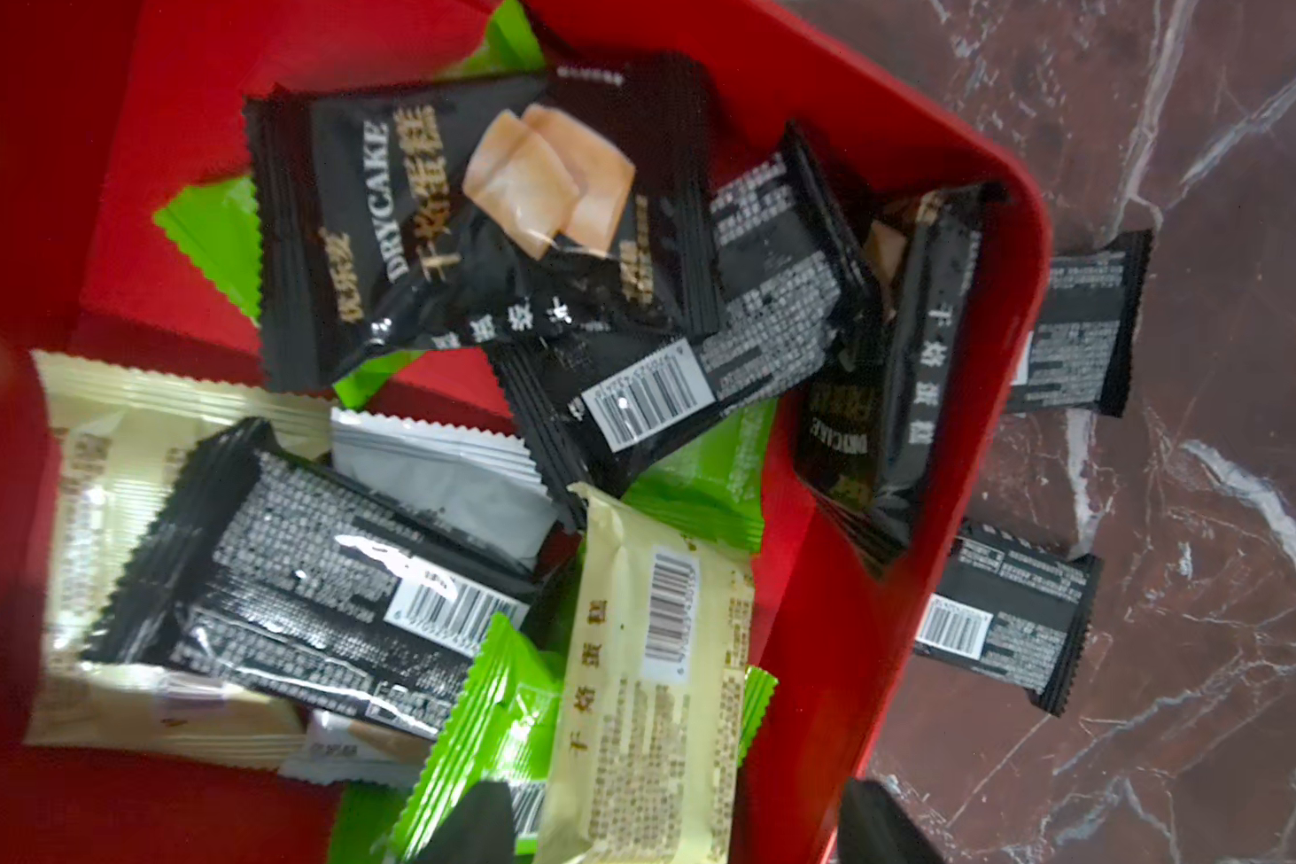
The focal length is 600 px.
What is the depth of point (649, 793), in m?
0.12
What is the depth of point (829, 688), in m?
0.15
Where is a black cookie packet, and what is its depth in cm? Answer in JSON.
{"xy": [1004, 624], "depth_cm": 19.5}
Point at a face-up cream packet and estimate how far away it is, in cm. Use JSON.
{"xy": [632, 857], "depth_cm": 11.9}
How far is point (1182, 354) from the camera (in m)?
0.21
